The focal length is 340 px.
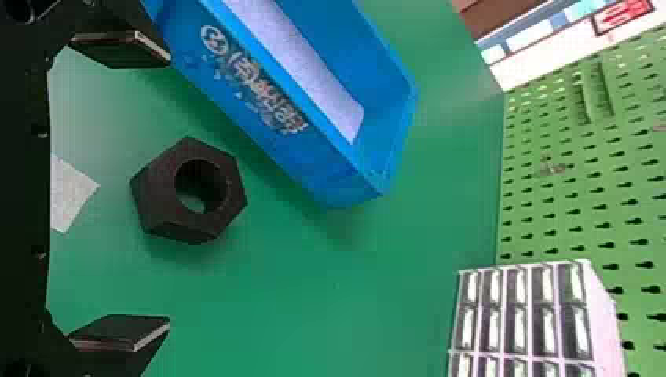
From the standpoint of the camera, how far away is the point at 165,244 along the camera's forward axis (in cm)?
31.9

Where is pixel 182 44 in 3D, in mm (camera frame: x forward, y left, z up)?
(346, 156, 151)

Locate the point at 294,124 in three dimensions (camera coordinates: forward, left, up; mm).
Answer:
(385, 45, 76)

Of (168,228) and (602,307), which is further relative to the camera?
(602,307)

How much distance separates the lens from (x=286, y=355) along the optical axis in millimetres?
381

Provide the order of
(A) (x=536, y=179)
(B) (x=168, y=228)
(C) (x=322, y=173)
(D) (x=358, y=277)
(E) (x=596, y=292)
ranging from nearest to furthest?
(B) (x=168, y=228), (C) (x=322, y=173), (D) (x=358, y=277), (E) (x=596, y=292), (A) (x=536, y=179)

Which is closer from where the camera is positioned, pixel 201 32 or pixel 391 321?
pixel 201 32

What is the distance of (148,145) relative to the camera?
0.33 metres

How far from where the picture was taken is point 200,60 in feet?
1.17

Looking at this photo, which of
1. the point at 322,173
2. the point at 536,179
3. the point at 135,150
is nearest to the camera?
the point at 135,150

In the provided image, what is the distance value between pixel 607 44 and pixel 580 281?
113.1 centimetres

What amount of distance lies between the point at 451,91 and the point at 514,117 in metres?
0.36

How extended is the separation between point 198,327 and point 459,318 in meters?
0.48

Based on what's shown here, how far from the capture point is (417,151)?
70.2cm

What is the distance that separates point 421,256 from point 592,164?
1.784 feet

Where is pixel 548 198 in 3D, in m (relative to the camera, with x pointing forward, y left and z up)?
(0.842, -0.536, -0.018)

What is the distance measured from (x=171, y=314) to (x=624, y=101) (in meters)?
1.12

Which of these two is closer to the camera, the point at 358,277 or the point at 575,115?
the point at 358,277

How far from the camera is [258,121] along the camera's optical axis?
398 mm

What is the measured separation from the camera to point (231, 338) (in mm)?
342

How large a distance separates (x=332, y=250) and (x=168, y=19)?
32.7cm

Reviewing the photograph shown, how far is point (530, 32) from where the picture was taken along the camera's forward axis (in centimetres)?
329.0

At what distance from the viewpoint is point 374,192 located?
0.40m
